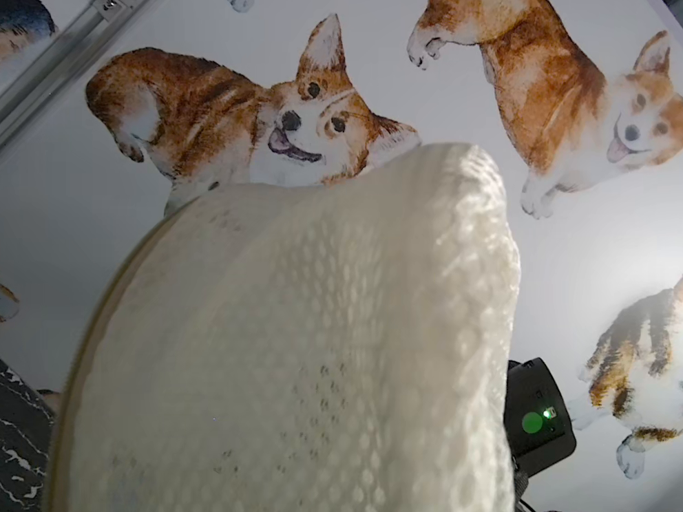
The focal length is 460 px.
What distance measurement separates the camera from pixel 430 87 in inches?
25.03

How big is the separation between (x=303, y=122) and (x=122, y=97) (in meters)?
0.237

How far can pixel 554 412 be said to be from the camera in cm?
34.2

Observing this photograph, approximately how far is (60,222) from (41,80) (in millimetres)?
170

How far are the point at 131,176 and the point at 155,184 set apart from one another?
3.2 centimetres

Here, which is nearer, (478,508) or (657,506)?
(478,508)

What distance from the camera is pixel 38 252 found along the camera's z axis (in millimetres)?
722

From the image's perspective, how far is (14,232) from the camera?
0.723 m

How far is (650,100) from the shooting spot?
58.8cm

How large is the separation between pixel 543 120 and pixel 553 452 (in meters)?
0.438

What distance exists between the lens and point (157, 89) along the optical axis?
0.684 meters

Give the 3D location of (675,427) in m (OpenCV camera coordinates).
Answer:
(0.491, 0.237, 0.594)

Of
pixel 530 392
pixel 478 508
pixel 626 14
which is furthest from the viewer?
pixel 626 14

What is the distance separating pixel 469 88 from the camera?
628 millimetres

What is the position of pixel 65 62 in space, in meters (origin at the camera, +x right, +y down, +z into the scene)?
(-0.337, -0.229, 0.671)

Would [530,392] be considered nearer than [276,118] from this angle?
Yes

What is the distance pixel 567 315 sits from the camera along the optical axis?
0.618 metres

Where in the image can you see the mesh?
[285, 439]
